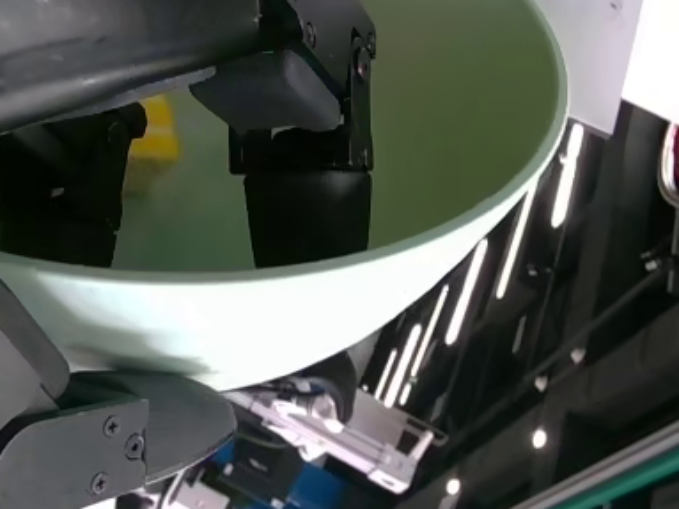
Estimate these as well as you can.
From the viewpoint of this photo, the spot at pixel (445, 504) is 640.5 centimetres away.
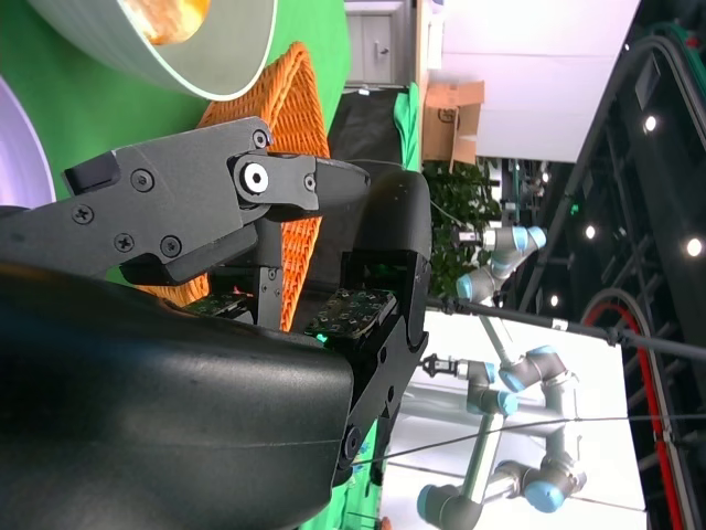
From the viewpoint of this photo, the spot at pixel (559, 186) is 507.2 centimetres away.
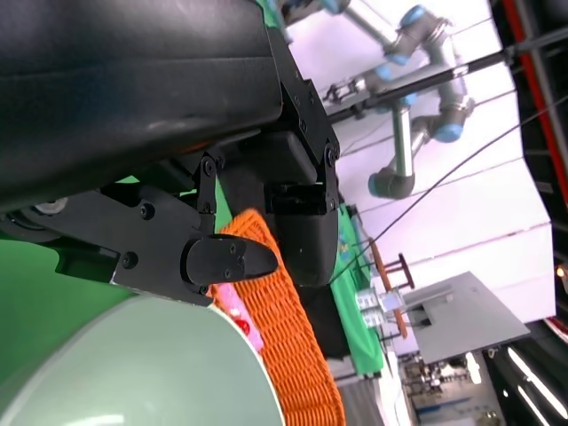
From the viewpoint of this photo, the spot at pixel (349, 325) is 91.6 centimetres away.
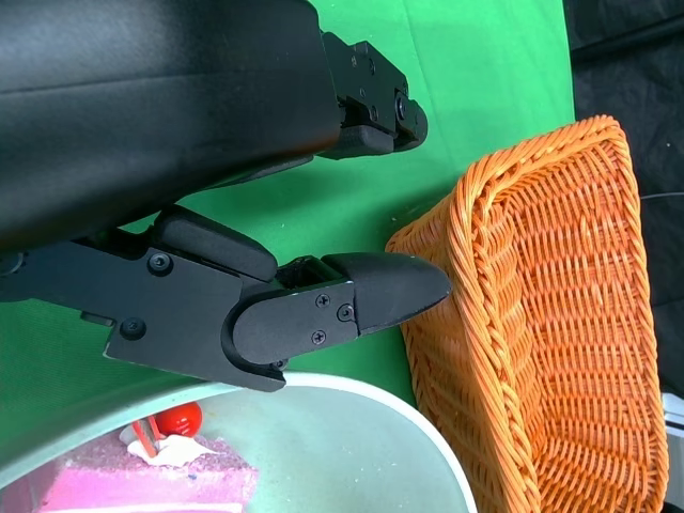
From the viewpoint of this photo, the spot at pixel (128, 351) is 9.1 centimetres away.
